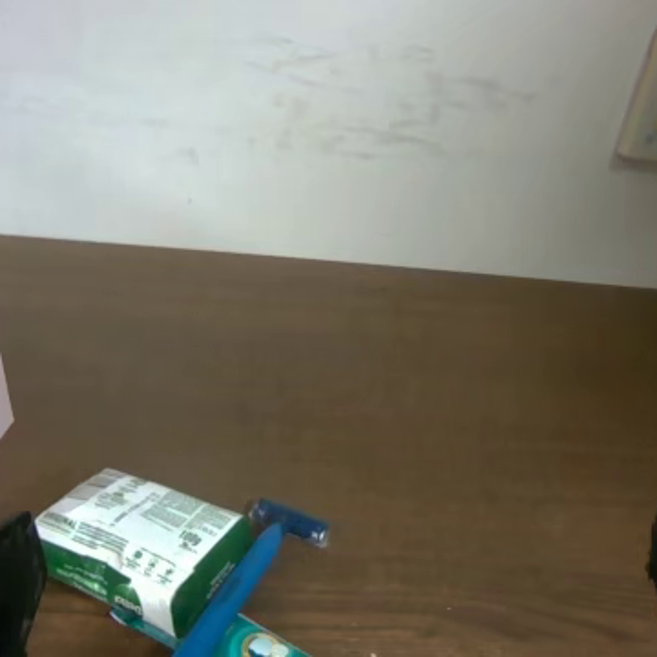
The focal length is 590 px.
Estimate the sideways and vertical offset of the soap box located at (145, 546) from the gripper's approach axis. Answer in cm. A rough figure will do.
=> The gripper should go 8 centimetres left and 12 centimetres down.
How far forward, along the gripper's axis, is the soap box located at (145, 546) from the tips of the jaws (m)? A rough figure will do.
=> Roughly 0.11 metres.
